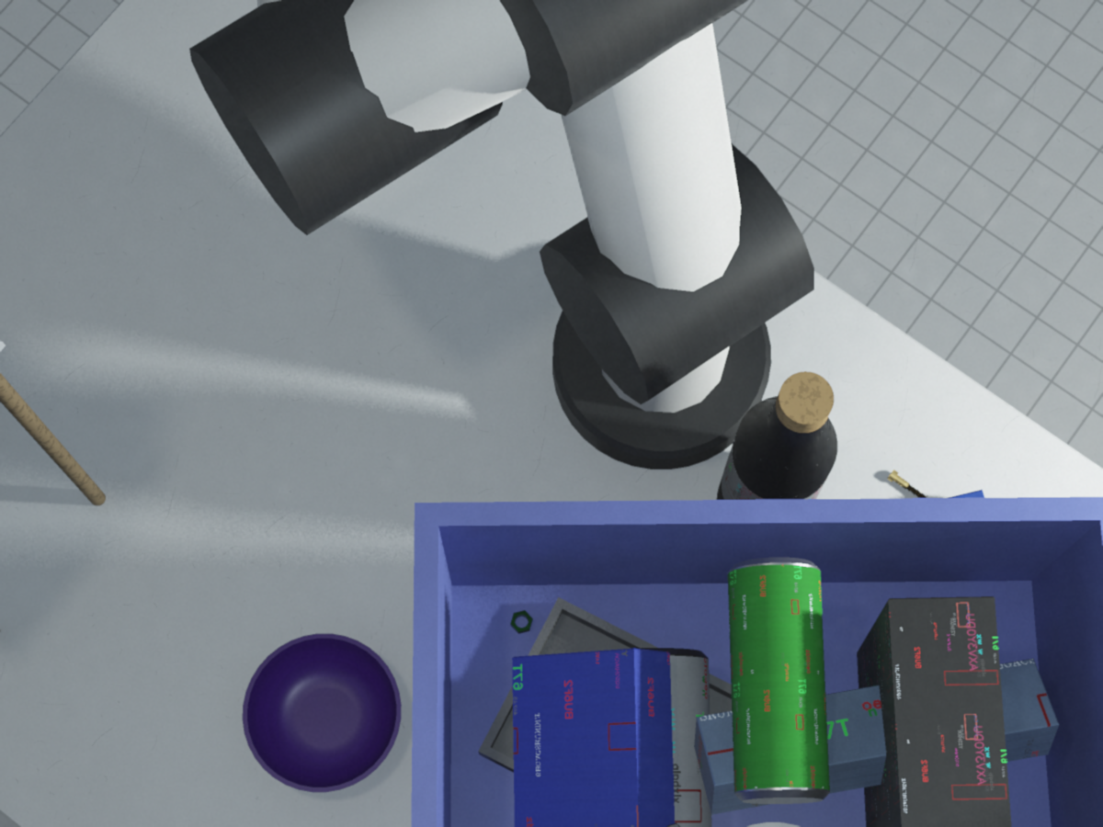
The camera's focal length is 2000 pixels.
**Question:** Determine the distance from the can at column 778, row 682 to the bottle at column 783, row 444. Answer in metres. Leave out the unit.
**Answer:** 0.13

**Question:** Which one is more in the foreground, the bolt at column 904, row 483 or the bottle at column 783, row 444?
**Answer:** bottle

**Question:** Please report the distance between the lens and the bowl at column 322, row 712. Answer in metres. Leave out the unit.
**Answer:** 1.26

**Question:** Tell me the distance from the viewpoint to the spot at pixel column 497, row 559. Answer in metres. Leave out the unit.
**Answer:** 1.21

